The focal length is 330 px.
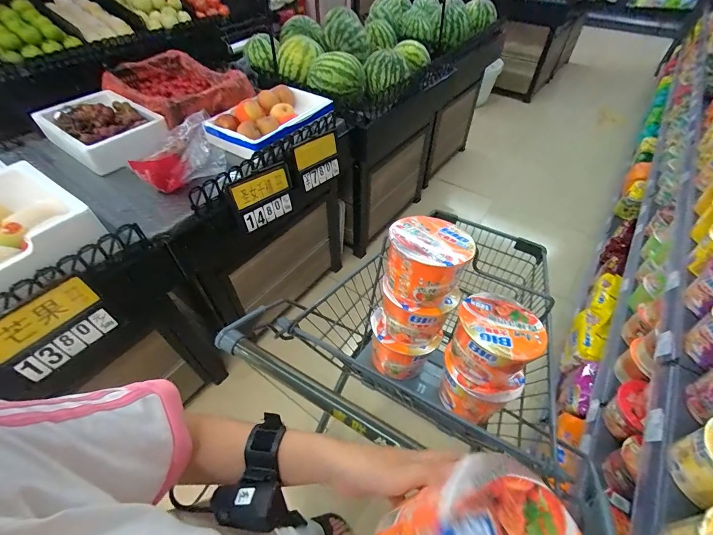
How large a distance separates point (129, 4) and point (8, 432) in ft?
8.453

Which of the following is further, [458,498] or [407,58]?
[407,58]

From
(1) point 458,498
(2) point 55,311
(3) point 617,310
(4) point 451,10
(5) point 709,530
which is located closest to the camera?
(1) point 458,498

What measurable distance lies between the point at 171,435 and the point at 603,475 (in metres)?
1.006

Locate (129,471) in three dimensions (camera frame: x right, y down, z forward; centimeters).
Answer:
(-18.0, 16.1, 25.8)

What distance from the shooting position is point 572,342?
47.57 inches

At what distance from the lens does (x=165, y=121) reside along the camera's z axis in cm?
105.5

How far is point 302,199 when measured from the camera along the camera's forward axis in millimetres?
1140

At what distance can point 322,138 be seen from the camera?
1.131 meters

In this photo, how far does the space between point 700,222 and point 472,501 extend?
3.894 ft

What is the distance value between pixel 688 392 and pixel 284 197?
1.087 metres

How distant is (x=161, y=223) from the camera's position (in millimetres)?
852

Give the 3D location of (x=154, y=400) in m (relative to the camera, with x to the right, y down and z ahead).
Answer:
(-0.188, 0.124, 0.304)

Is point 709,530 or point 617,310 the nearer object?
point 709,530

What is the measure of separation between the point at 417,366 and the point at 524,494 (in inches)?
16.77

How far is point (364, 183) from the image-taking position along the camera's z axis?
5.022 feet

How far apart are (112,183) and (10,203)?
238 millimetres

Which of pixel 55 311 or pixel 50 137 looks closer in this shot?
pixel 55 311

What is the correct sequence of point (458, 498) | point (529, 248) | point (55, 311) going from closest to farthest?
point (458, 498) < point (55, 311) < point (529, 248)

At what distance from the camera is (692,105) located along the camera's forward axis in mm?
1660

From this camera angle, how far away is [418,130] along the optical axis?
1630 millimetres

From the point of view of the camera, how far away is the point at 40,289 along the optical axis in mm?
656

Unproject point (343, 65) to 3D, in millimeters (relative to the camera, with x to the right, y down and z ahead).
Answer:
(-49, -740, 1194)
